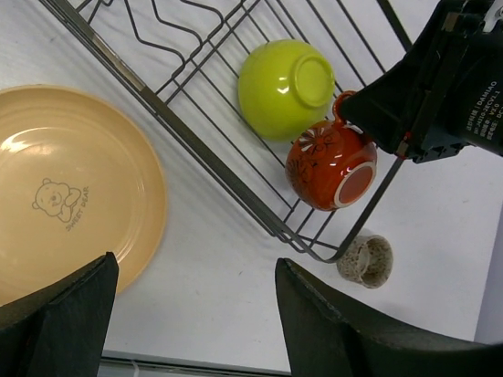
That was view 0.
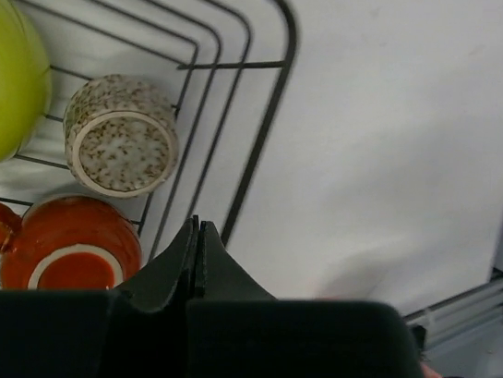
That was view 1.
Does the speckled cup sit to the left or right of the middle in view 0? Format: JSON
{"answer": "right"}
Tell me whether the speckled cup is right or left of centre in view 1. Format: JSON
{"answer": "left"}
